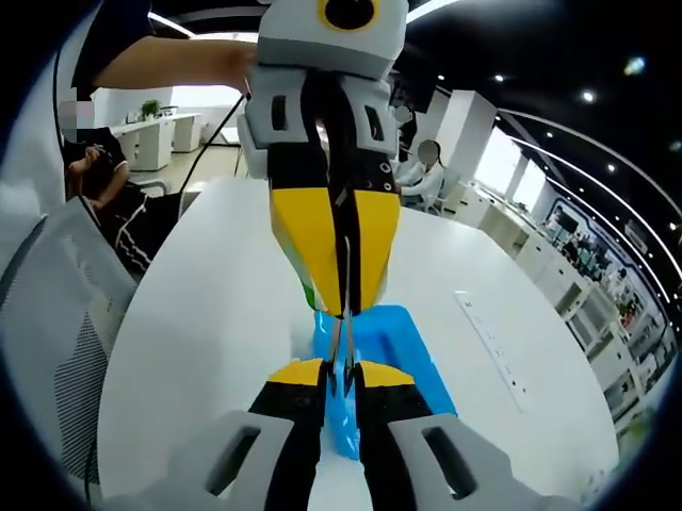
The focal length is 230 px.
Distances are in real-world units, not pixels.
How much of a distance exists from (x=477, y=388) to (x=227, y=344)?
0.354 m

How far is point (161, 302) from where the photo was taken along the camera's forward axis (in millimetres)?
223

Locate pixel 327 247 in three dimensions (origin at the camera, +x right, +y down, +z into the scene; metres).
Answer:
(-0.005, -0.005, 0.079)

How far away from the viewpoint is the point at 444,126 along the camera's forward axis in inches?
137.20

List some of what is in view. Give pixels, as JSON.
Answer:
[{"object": "tweezers", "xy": [351, 342]}]

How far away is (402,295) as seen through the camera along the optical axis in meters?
0.389

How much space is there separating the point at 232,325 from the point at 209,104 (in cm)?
465.1

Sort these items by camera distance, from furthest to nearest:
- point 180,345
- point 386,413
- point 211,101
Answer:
point 211,101 → point 180,345 → point 386,413

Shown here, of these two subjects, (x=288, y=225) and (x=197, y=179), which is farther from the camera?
(x=197, y=179)

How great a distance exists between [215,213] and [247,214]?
2.87 inches

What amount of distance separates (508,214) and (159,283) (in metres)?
3.434

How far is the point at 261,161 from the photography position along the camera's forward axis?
0.079 m

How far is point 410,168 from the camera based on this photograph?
2.218 meters

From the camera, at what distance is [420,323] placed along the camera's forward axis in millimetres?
345

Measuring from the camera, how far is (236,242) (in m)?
0.372

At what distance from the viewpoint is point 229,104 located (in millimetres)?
3038

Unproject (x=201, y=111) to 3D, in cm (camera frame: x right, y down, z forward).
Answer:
(-263.9, -281.7, 292.6)

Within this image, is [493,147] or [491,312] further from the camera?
[493,147]
